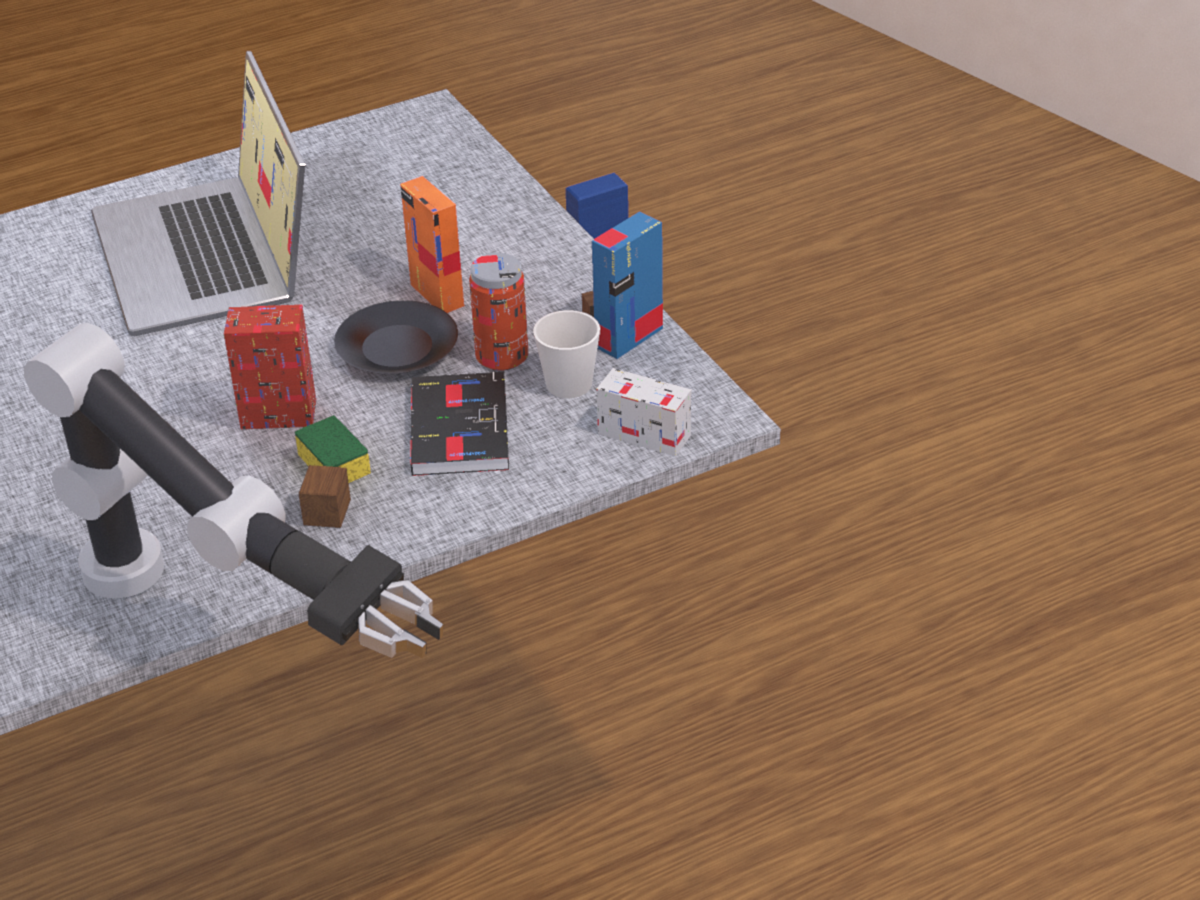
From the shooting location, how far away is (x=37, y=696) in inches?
89.93

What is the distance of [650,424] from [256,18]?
3365 millimetres

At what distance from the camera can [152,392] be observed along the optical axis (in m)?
2.72

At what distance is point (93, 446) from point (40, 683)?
0.917 feet

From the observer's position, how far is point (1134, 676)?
11.635 ft

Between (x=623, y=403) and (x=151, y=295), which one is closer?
(x=623, y=403)

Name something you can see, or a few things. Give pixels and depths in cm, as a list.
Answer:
- sponge (333, 447): 255.3 cm
- laptop (212, 231): 299.7 cm

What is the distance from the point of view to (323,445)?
255.7 cm

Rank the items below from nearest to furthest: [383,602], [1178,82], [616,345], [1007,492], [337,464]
[383,602], [337,464], [616,345], [1007,492], [1178,82]

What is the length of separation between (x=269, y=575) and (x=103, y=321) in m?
0.61

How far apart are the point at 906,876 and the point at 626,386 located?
3.607 ft

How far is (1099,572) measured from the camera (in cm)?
375.4

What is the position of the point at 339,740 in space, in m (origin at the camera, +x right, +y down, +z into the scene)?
(-0.451, 0.502, 3.479)

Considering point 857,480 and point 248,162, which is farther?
point 857,480

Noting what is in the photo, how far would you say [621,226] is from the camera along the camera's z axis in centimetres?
268.0

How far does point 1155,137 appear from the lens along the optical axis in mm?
4834

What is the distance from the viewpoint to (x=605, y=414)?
2.60 m

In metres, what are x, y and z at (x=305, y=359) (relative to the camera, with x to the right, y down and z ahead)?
(-0.381, -0.117, 2.604)
